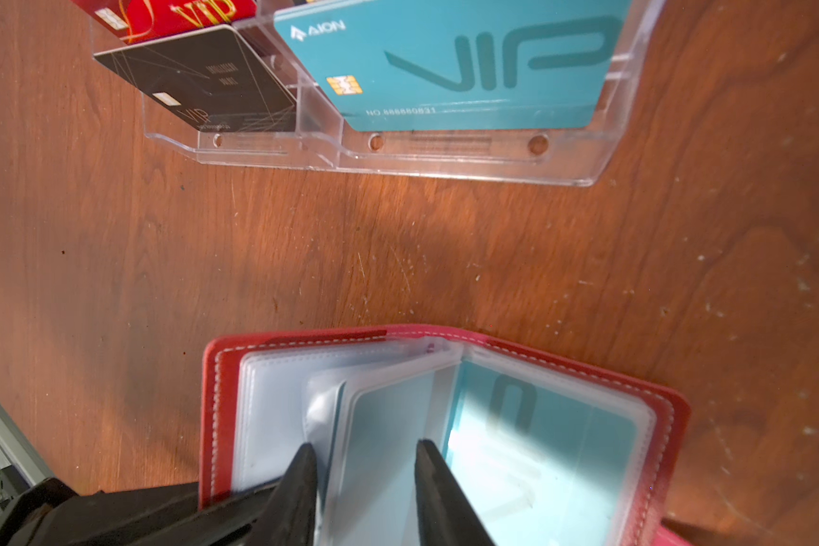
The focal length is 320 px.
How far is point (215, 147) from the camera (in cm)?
18.2
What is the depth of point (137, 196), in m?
0.224
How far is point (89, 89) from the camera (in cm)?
24.6
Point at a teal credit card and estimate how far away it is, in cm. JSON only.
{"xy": [412, 63], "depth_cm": 9.3}
